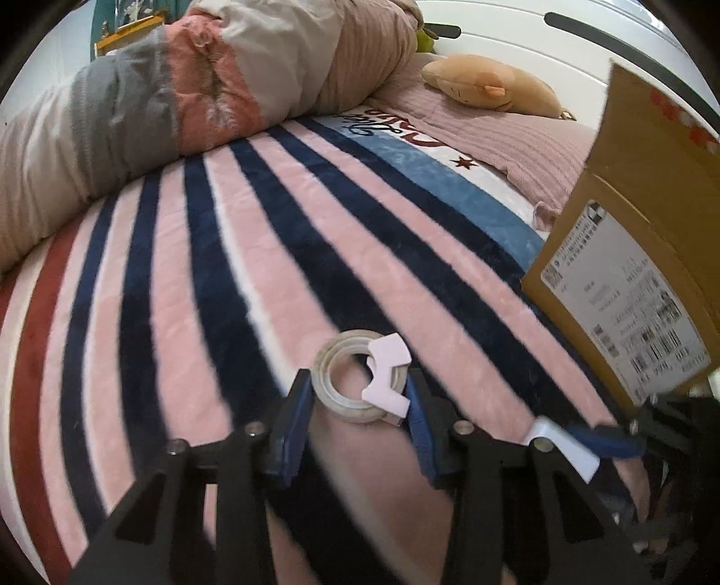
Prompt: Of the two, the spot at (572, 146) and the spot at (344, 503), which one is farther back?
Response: the spot at (572, 146)

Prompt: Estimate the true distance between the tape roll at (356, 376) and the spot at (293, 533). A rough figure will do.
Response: 85 mm

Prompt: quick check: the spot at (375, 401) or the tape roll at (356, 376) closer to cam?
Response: the spot at (375, 401)

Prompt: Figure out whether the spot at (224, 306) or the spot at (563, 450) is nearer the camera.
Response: the spot at (563, 450)

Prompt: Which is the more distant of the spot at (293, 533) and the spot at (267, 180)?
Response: the spot at (267, 180)

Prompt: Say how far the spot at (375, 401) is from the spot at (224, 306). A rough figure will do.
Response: 110 mm

